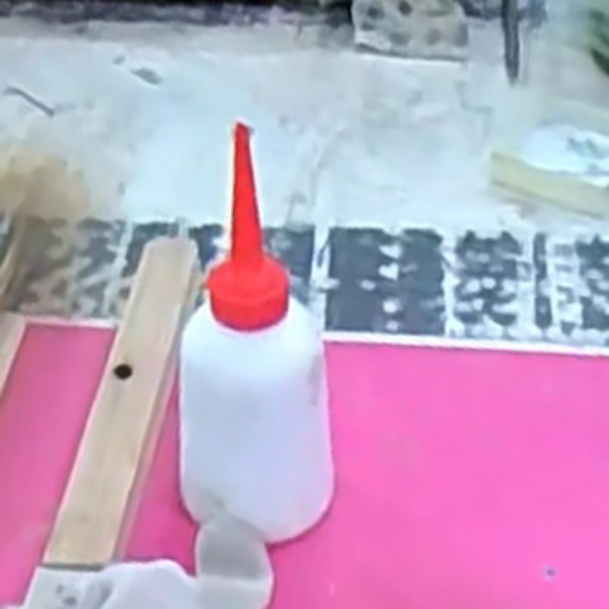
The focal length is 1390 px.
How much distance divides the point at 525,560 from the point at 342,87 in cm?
38.0

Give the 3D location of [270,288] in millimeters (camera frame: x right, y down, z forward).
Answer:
(-12, -6, 510)

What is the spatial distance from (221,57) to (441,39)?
0.140 meters

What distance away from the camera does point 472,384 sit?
0.641 meters

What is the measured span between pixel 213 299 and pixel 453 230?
25.1cm

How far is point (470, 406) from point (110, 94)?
1.122 ft

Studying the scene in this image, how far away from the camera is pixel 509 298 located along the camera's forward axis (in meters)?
0.691

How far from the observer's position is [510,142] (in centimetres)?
78.8

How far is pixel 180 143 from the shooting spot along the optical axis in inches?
31.18

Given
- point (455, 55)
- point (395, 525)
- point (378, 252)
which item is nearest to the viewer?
point (395, 525)

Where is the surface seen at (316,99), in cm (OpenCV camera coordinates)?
(0.7, -12.2, 83.0)

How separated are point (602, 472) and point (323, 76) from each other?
0.356 m

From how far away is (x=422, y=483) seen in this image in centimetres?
59.2

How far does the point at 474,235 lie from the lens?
73.2 cm

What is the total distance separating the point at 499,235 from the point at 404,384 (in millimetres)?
130

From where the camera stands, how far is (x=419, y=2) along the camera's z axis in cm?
88.6

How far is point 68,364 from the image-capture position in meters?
0.655

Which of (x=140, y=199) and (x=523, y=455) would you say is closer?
(x=523, y=455)

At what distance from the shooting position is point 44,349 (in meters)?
0.664

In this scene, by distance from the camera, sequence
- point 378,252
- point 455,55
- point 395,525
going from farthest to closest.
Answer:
1. point 455,55
2. point 378,252
3. point 395,525

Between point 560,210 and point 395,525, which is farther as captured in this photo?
point 560,210

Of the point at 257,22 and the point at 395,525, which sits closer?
the point at 395,525

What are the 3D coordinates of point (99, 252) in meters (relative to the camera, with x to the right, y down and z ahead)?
(-0.106, -0.027, 0.721)
